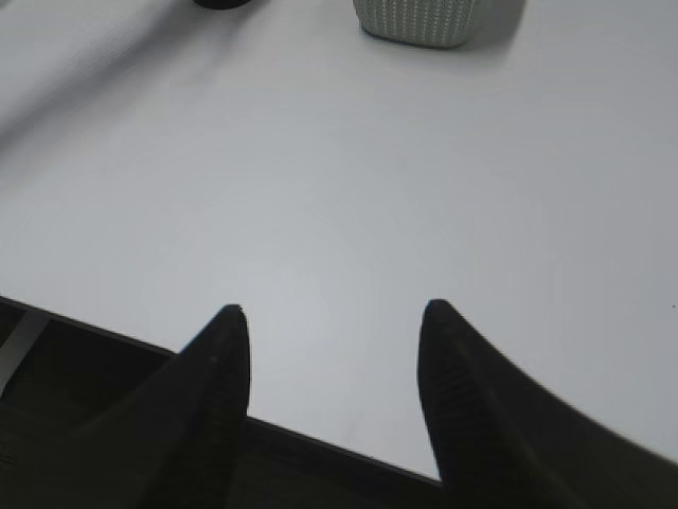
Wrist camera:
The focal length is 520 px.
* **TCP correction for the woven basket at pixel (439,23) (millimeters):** right by 105; up by 50
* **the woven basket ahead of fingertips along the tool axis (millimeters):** 429
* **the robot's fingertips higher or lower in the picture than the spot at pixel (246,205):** lower
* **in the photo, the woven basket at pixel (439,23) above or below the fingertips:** above
